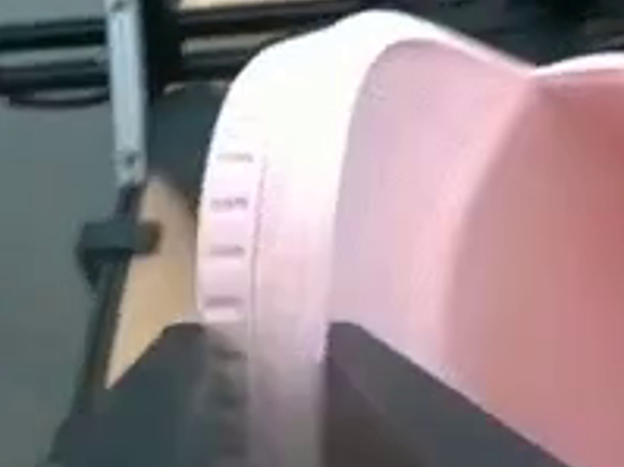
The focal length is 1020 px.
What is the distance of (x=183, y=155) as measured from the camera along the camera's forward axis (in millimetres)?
740

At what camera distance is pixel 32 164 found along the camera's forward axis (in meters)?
2.048

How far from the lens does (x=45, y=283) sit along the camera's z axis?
184.4 centimetres

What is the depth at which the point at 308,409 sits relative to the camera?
0.357ft

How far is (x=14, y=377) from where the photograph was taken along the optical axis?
171.8 cm

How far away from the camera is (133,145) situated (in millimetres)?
772

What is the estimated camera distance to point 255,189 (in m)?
0.119

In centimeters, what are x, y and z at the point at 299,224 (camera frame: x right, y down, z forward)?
(-0.2, -0.1, 11.6)

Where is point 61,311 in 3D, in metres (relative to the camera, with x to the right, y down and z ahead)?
(-0.452, 0.140, 1.796)

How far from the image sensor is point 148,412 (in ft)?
0.269

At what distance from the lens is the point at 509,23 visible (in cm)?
24.1
